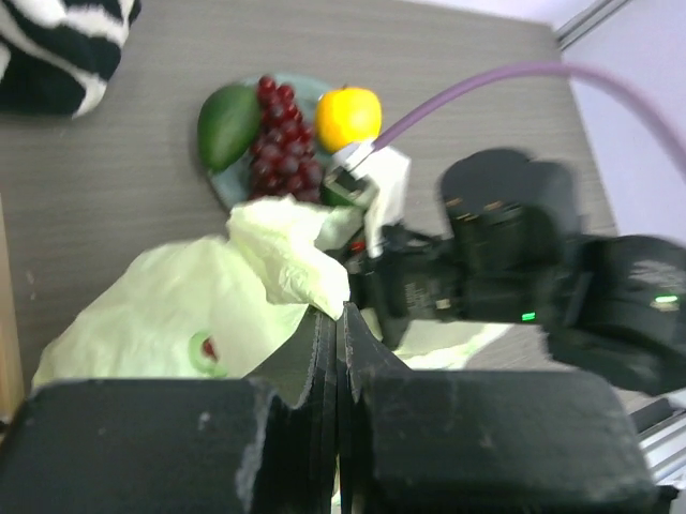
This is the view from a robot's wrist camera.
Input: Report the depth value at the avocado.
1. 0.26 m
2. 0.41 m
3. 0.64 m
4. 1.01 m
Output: 2.
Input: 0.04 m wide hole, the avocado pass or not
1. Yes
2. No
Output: 2.
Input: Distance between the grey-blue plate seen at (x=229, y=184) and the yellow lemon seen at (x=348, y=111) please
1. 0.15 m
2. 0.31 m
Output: 1.
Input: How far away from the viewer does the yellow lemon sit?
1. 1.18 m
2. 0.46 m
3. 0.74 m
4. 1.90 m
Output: 2.
